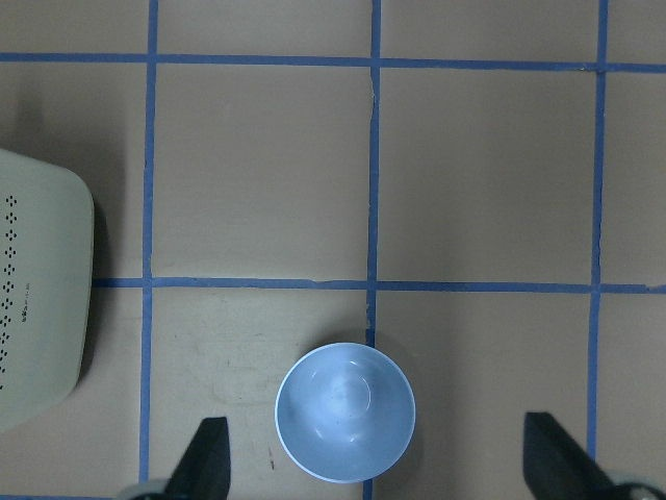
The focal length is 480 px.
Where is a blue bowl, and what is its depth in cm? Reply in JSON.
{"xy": [346, 408], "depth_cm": 51.9}
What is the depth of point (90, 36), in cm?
52.3
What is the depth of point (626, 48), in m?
0.521
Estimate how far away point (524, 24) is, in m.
0.521
